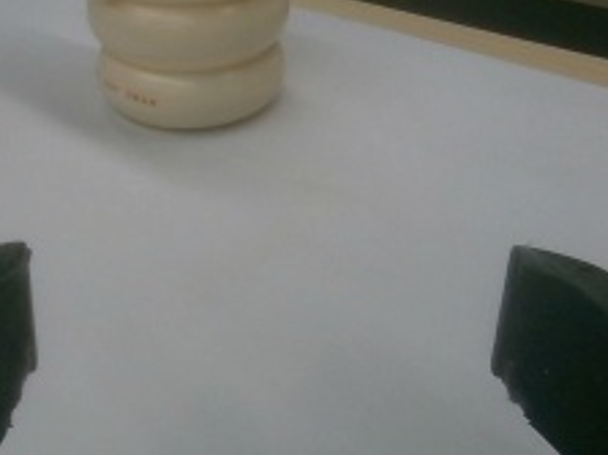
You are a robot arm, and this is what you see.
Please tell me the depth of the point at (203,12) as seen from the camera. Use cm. 27 cm, roughly.
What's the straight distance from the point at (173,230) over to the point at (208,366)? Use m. Somewhere around 0.07 m.
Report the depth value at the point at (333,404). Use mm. Maybe 191 mm.
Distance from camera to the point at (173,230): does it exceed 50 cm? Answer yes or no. no
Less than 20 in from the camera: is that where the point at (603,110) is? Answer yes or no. yes
